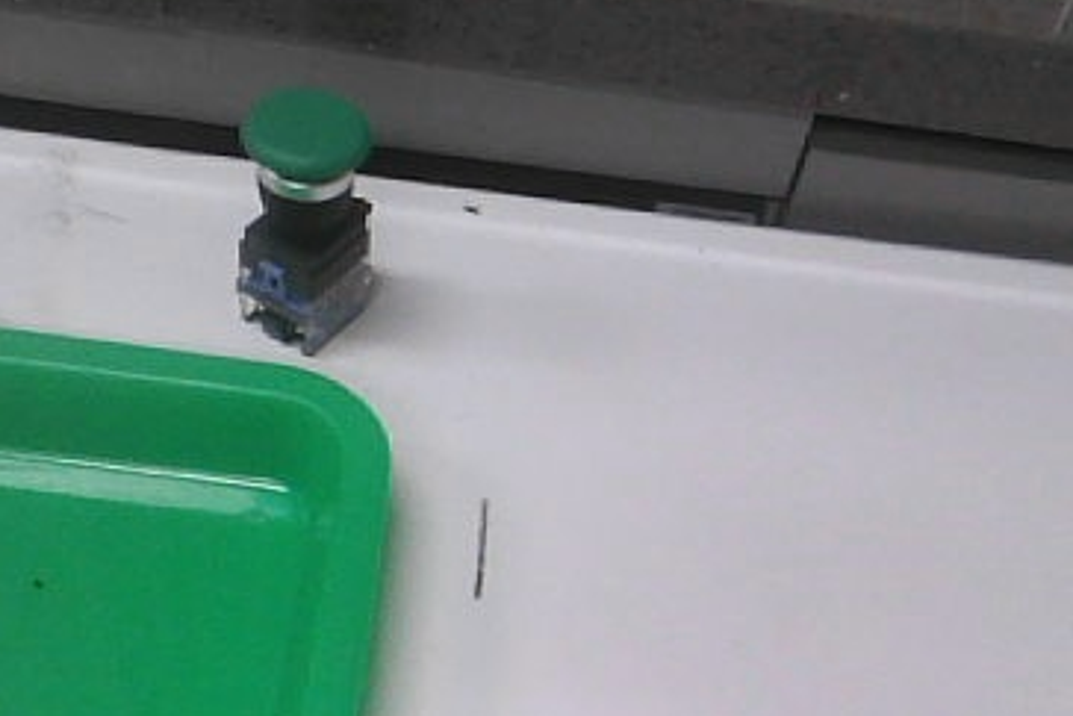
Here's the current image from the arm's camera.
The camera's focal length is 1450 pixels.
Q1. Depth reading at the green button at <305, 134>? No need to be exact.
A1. Its depth is about 429 mm.

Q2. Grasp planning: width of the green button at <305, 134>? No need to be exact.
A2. 37 mm

